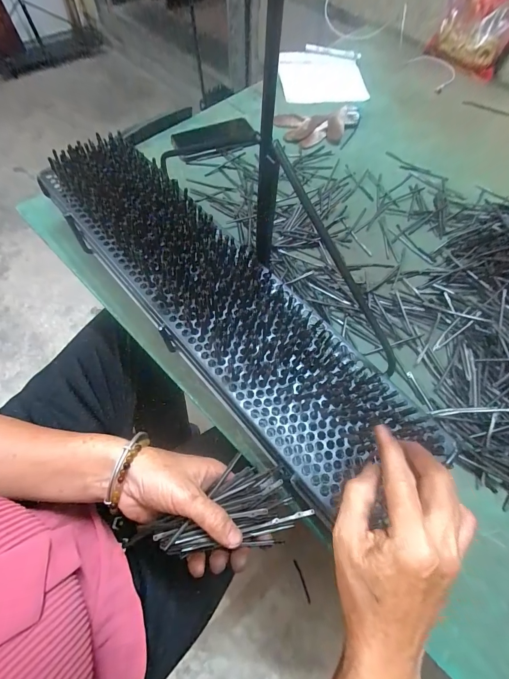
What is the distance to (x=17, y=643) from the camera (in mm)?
177

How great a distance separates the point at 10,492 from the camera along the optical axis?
10.15 inches

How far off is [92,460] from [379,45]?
108.7 centimetres

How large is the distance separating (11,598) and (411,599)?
0.794ft

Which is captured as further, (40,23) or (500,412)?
(40,23)

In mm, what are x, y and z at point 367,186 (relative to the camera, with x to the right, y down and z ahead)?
(217, -295, 589)

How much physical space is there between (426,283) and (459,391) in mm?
177

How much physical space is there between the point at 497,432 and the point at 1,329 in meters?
1.448

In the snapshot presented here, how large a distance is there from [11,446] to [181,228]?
0.277 metres

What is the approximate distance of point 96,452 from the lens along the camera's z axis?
26.6cm

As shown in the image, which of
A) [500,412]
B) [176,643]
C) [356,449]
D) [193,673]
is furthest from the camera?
[193,673]

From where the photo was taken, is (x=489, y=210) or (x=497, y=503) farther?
(x=489, y=210)

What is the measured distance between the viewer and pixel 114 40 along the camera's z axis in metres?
1.888

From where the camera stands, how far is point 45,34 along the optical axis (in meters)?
1.725

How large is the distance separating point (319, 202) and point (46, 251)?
45.97 inches

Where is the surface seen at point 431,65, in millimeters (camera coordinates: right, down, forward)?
(452, -698, 778)

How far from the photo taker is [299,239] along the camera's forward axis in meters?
0.518

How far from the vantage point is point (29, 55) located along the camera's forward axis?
1736mm

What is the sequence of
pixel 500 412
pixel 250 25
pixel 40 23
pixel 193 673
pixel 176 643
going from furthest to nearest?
1. pixel 40 23
2. pixel 250 25
3. pixel 193 673
4. pixel 500 412
5. pixel 176 643

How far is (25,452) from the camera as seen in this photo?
0.266 meters

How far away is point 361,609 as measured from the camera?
7.48 inches

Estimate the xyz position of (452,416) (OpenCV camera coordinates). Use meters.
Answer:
(0.255, 0.099, 0.393)

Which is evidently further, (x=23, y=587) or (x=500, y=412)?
(x=500, y=412)
